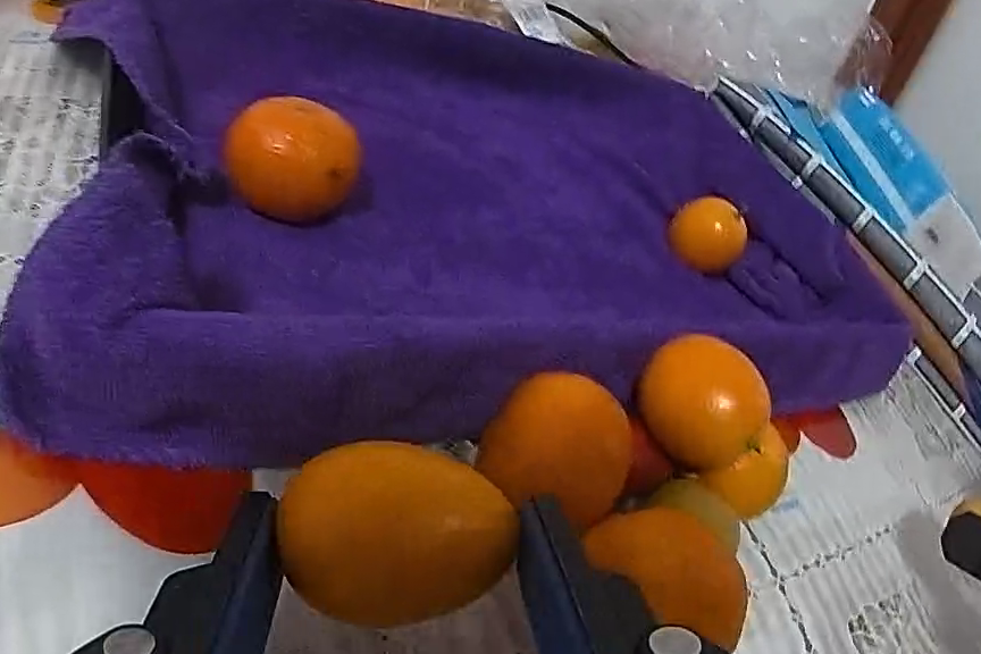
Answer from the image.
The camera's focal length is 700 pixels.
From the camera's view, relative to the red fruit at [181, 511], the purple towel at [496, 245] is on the right.
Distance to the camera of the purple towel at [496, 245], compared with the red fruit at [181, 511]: farther.
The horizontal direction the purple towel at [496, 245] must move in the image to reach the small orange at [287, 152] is left.
